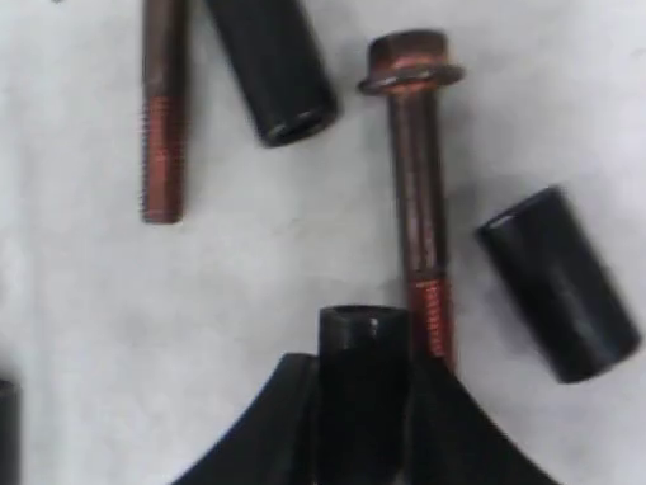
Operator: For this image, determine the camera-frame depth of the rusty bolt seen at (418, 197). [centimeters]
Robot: 13 centimeters
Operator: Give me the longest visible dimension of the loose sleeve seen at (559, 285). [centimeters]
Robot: 3 centimeters
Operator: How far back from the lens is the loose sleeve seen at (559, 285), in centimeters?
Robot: 12 centimeters
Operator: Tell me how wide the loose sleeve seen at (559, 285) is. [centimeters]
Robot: 2 centimeters
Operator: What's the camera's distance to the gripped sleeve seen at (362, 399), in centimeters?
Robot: 11 centimeters
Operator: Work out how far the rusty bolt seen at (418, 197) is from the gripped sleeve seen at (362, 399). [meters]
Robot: 0.04 meters
